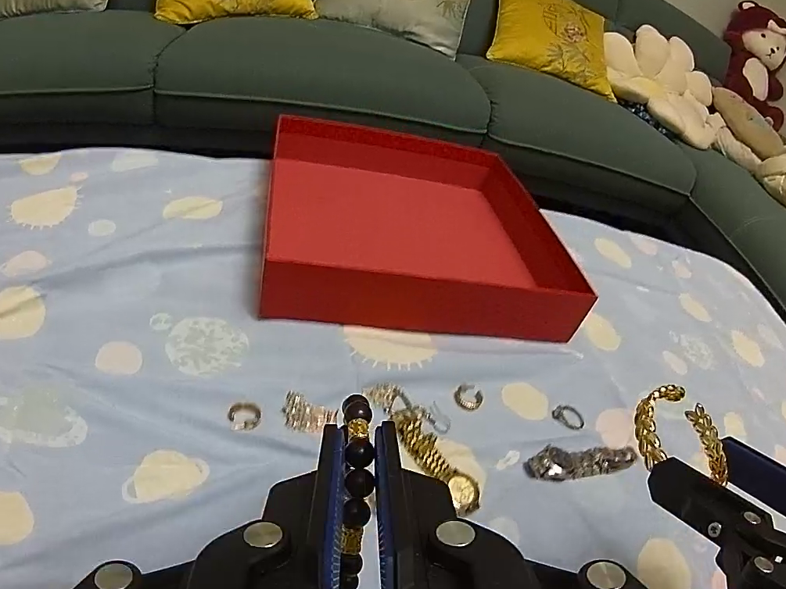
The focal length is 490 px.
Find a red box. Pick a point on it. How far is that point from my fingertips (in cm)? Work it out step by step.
Where the fingertips would meet: pixel (363, 447), depth ≈ 13.1 cm
Red box: pixel (385, 227), depth ≈ 42.2 cm
Ahead = object depth - fingertip depth = 42.2 - 13.1 = 29.1 cm
Right of the fingertips ≈ 1.9 cm
Down from the fingertips ≈ -11.7 cm
Straight-line distance = √(ahead² + right² + down²) = √(29.1² + 1.9² + (-11.7)²) = 31.4 cm
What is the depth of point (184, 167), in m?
0.43
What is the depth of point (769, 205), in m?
0.97
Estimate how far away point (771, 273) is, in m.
0.84
